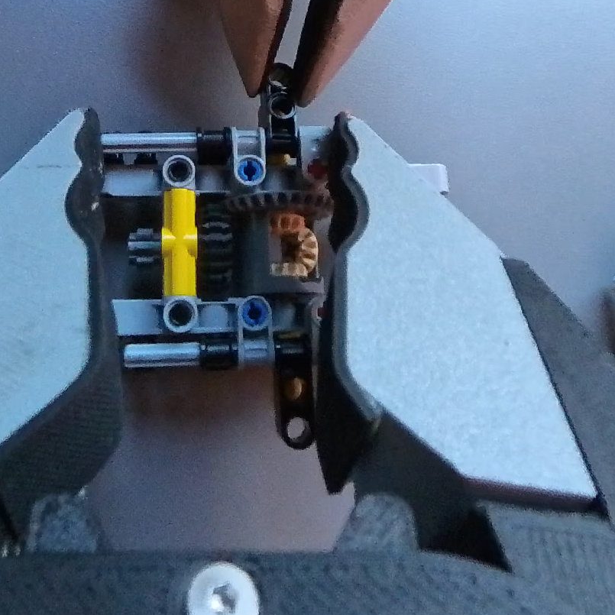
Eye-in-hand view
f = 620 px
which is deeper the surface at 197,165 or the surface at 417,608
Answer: the surface at 197,165
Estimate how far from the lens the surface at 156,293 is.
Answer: 15.4 cm
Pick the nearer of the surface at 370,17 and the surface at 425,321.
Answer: the surface at 425,321
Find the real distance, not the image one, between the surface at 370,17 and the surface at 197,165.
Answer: 5.3 cm
